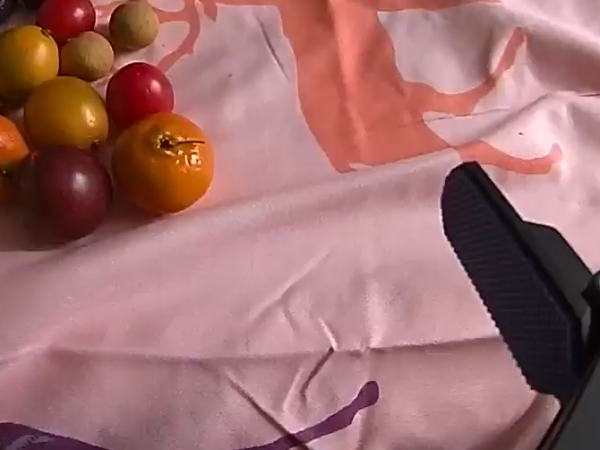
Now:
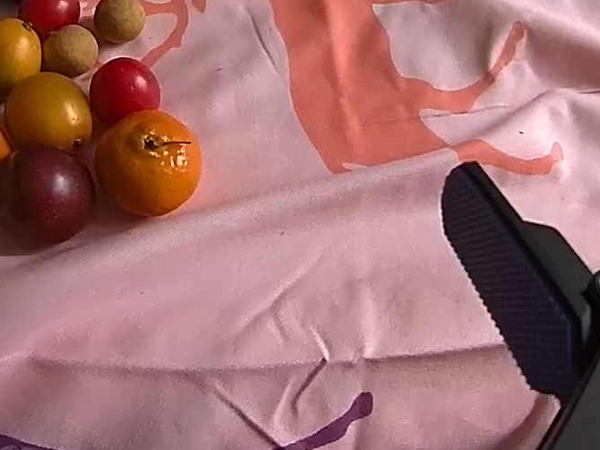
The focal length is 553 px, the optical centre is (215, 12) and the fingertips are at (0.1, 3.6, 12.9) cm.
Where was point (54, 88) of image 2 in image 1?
[71, 91]
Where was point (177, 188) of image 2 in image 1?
[191, 186]
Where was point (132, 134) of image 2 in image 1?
[148, 135]
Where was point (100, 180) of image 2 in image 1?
[117, 179]
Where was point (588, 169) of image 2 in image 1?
[587, 170]
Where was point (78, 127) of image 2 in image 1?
[95, 129]
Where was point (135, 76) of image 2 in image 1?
[150, 80]
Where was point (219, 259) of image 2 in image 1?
[232, 254]
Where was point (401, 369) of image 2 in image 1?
[406, 359]
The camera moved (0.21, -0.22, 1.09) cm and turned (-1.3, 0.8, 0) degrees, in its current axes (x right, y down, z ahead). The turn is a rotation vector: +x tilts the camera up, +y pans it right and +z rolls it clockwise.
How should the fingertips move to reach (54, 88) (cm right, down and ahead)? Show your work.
Same point in image 1: (71, 91)
Lens distortion: too large to triangulate
Depth by eye ~ 21.8 cm
Right of the camera ~ -6.6 cm
Down from the camera ~ 3.1 cm
Offset = (right, down, depth) - fingertips = (-6.6, 3.1, 21.8) - (0.1, 3.6, 12.9) = (-6.7, -0.5, 8.9) cm
Between the fingers? no
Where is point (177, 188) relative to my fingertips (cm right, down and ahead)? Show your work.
Same point in image 1: (191, 186)
Lens distortion: small
With the camera's turn undone = (191, 186) rotated by (1.3, -0.8, 0) degrees = (183, 172)
Disparity in y = 172 - 188 = -16 px
Pixels from centre = 172 - 12 = 160 px
Depth = (focal length * move down - pixels from centre * move ahead) / disparity = (553 * (-0.22) - 160 * 1.09) / (-16) = (-121.66 - 174.4) / (-16) = -296.06 / (-16) = 18.5 cm
Right of the camera ~ -1.3 cm
Down from the camera ~ 6.1 cm
Offset = (right, down, depth) - fingertips = (-1.3, 6.1, 18.5) - (0.1, 3.6, 12.9) = (-1.4, 2.5, 5.6) cm
Between the fingers? no
